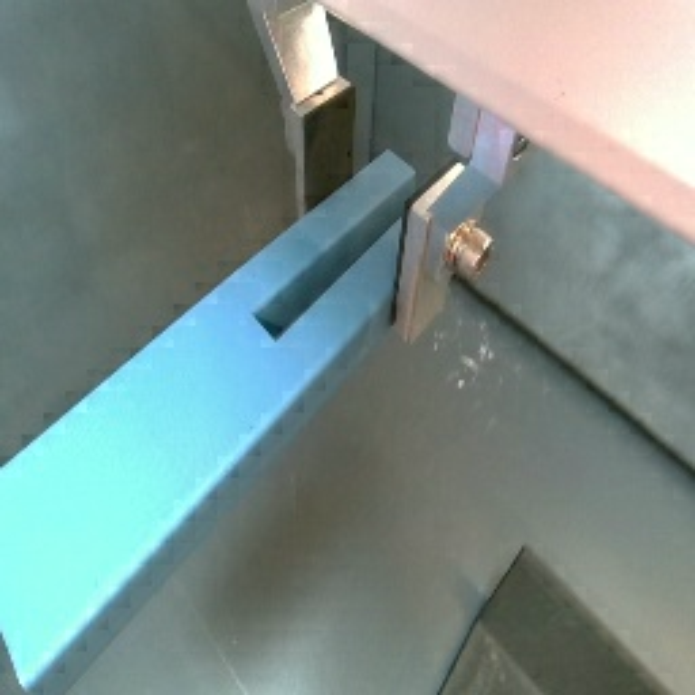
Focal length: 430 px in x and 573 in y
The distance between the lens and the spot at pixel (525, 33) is 0.061 m.
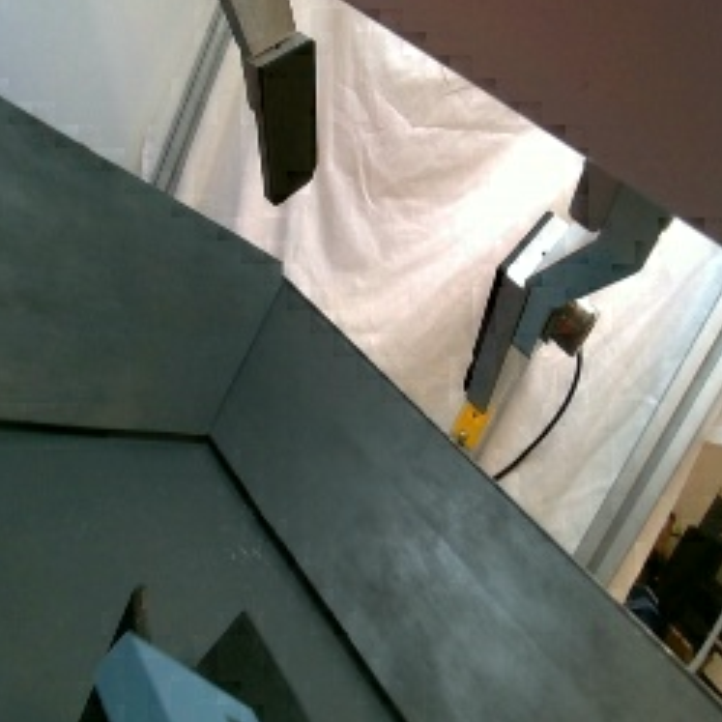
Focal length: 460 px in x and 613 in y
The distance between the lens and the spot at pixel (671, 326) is 0.513 m.
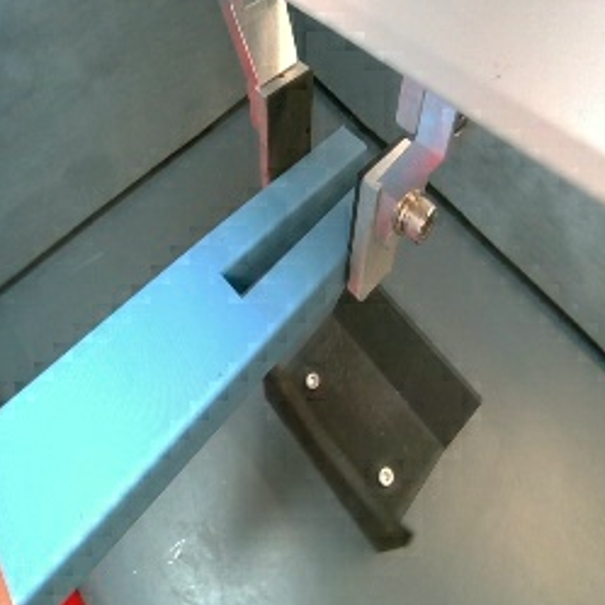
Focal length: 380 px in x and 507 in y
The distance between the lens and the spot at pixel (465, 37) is 0.063 m.
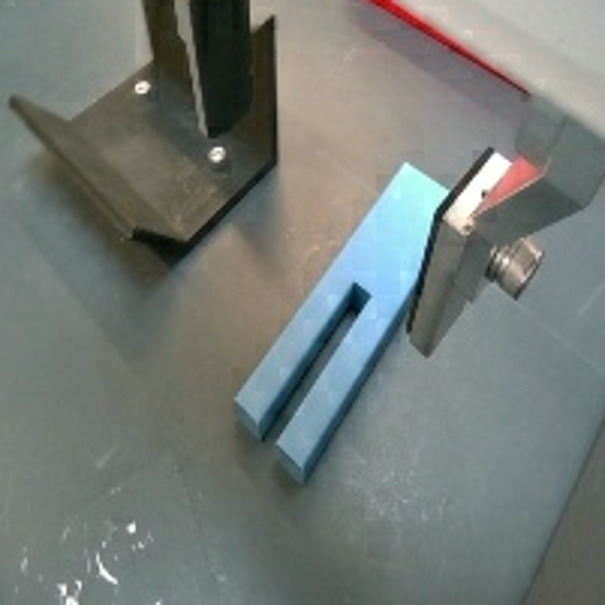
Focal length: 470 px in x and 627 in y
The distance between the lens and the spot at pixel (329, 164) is 0.301 m.
